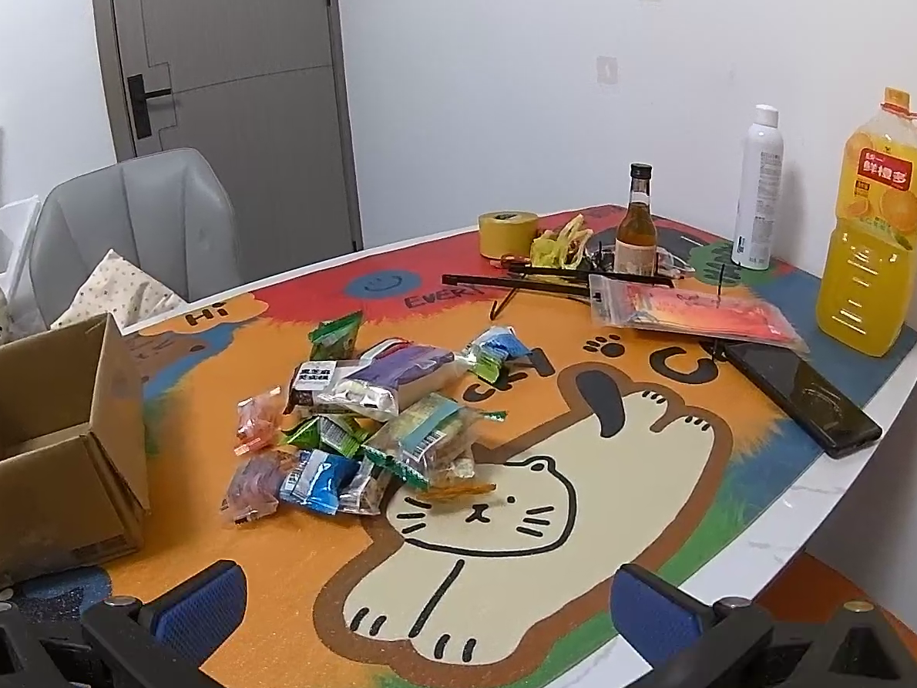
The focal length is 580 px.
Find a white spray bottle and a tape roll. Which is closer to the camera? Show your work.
White spray bottle: pixel (758, 190), depth ≈ 62.7 cm
Tape roll: pixel (504, 234), depth ≈ 70.7 cm
Comparison: 62.7 < 70.7
Answer: white spray bottle
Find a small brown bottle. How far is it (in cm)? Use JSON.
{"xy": [637, 223], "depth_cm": 60.8}
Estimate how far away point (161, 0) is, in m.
1.408
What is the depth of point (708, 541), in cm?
32.7
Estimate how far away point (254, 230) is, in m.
2.047
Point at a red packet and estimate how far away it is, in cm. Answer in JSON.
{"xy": [693, 308], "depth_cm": 54.2}
